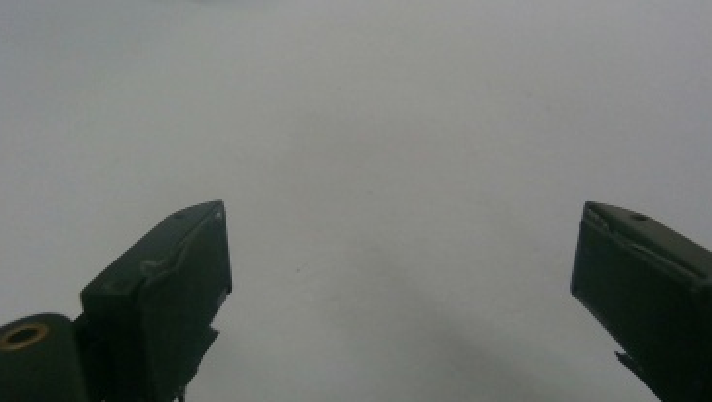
what depth is point column 123, row 248 at
14.9 cm.

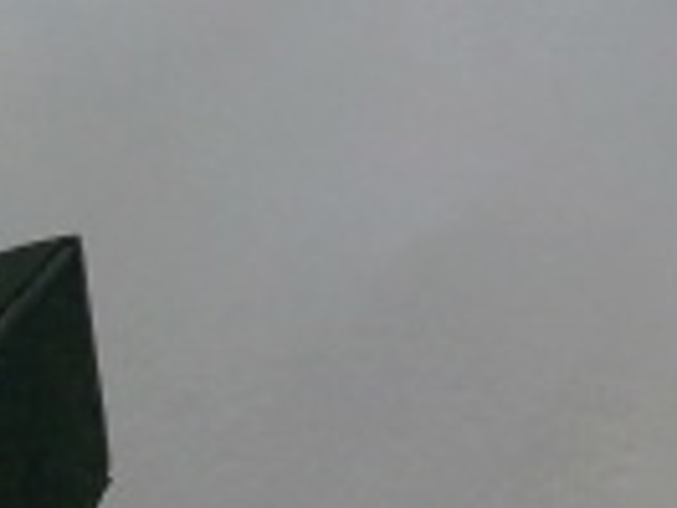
what depth is point column 135, row 397 at
20.0 cm.

